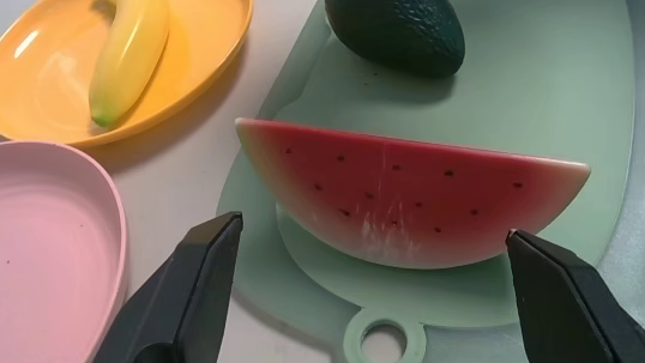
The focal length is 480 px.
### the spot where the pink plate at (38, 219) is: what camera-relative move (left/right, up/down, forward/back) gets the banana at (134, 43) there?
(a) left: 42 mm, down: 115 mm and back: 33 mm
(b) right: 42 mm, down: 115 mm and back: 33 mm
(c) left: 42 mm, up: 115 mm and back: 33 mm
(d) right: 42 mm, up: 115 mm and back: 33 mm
a

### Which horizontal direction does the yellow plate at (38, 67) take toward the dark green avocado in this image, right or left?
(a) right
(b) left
a

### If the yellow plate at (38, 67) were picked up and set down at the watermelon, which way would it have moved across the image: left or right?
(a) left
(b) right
b

